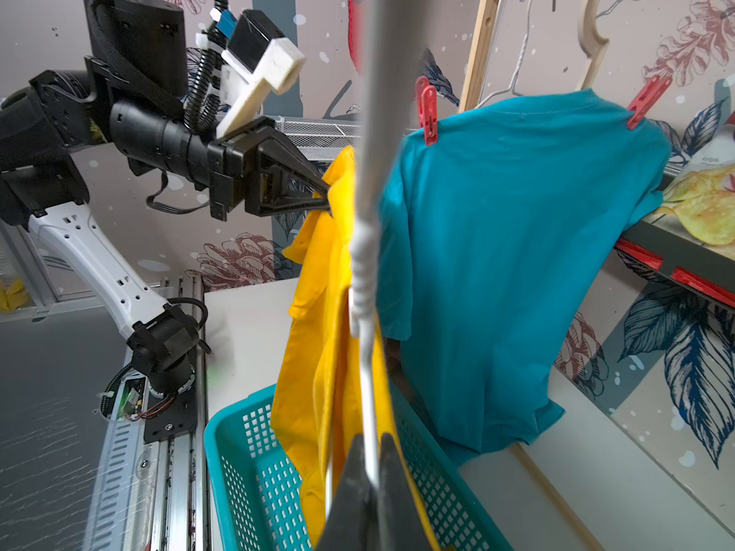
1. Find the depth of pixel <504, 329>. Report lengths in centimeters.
53.1
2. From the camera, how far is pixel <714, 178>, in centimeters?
39.0
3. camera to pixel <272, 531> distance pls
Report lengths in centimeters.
41.3
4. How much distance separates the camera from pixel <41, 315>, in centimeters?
64.9
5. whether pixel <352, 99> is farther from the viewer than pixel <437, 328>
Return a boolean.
True
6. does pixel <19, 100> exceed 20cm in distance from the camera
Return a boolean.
True
